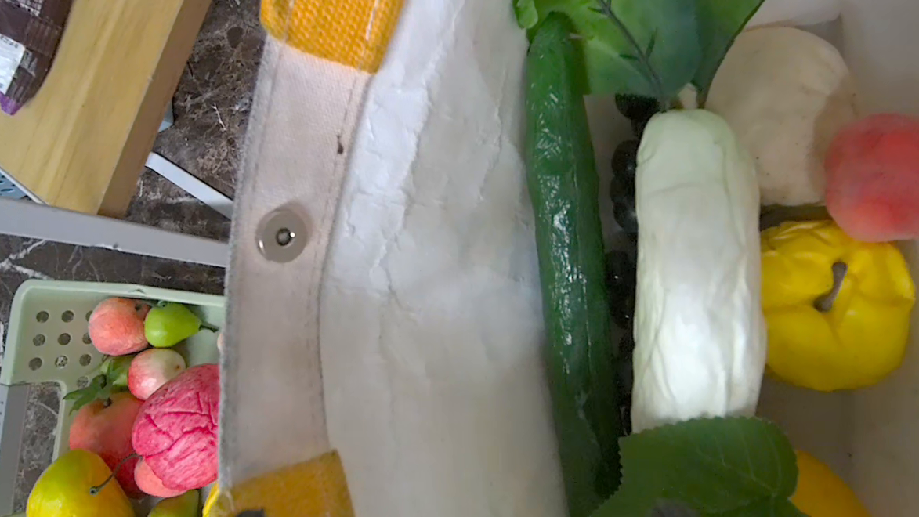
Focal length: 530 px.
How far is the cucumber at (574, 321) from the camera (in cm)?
21.2
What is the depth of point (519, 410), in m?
0.220
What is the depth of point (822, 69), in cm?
20.4
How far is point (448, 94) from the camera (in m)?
0.175
